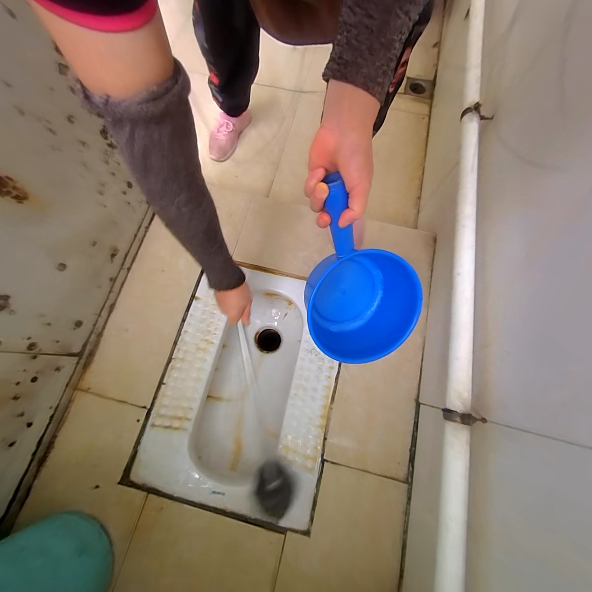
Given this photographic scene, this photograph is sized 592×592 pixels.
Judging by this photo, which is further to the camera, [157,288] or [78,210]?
[157,288]

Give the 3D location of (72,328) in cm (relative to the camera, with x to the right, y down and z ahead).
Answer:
(-48.2, 7.1, 54.7)

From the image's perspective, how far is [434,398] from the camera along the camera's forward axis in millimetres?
520

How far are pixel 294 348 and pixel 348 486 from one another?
1.102 feet

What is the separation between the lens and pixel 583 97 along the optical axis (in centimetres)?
33.5

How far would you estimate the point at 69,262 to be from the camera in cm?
50.8

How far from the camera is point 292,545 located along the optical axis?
0.506 m

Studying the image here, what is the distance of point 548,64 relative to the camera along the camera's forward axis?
0.406 m

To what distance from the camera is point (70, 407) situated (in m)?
0.575

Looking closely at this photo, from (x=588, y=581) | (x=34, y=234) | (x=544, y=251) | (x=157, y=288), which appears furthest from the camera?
(x=157, y=288)

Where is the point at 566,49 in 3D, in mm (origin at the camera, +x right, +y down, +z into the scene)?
(401, -366, 377)

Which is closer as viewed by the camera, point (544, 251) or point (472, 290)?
point (544, 251)

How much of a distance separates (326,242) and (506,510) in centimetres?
58.6

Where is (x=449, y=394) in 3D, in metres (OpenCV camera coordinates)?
(0.228, 0.146, 0.377)

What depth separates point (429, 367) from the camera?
0.568 meters

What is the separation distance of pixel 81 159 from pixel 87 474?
640mm

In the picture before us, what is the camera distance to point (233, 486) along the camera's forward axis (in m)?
0.532

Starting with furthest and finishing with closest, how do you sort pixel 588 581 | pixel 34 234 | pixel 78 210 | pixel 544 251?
pixel 78 210 → pixel 34 234 → pixel 544 251 → pixel 588 581

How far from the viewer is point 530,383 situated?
0.991 feet

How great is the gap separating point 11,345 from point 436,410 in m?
0.787

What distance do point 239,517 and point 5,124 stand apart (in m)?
0.787

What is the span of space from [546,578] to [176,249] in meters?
0.836
